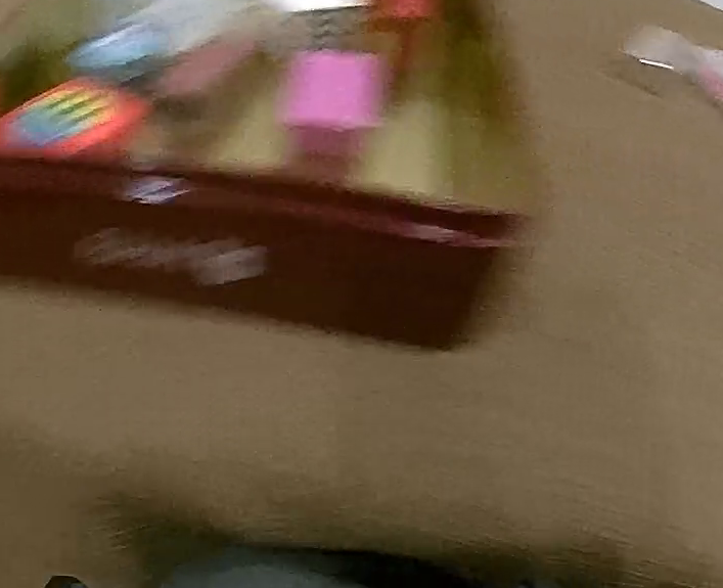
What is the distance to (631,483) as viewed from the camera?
0.563ft

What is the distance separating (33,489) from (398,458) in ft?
0.359

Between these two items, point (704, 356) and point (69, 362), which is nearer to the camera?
point (69, 362)

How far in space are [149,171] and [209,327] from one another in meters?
0.056

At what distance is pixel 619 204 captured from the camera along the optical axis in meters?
0.255

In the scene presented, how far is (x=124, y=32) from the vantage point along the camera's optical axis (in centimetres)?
23.5

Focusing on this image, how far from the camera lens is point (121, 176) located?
142 millimetres

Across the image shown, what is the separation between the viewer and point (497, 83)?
0.209m

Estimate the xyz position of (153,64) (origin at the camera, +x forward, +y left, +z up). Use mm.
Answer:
(232, 80, 95)

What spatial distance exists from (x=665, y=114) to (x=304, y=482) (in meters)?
0.294

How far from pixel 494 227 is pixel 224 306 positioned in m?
0.078

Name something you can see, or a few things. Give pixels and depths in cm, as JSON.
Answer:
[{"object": "red tin box", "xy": [225, 256], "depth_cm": 16.0}, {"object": "pink block", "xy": [332, 102], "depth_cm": 22.8}, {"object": "brown table", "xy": [0, 389], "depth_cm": 15.9}]

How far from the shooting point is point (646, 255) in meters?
0.237

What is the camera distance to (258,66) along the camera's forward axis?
26.3 cm

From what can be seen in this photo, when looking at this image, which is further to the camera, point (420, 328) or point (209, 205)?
point (420, 328)

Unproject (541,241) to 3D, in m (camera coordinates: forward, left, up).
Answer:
(0.230, -0.067, 0.021)

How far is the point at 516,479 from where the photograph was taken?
0.547 feet

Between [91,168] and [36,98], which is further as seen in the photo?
[36,98]
